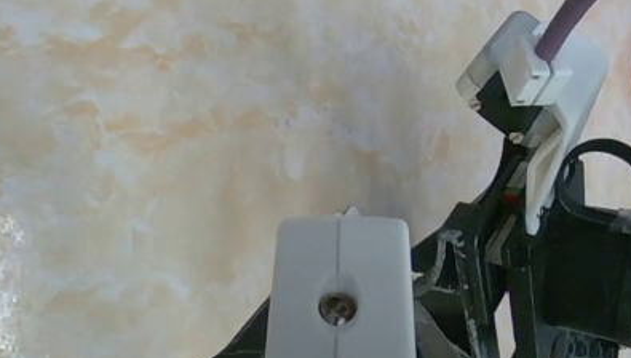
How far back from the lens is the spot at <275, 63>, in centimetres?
33.4 cm, roughly.
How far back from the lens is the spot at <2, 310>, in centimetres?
23.7 cm, roughly.
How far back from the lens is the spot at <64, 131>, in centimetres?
25.6 cm, roughly.
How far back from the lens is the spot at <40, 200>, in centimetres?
24.8 cm, roughly.
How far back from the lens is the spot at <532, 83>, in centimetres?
24.9 cm, roughly.
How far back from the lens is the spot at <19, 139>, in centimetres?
24.4 cm, roughly.
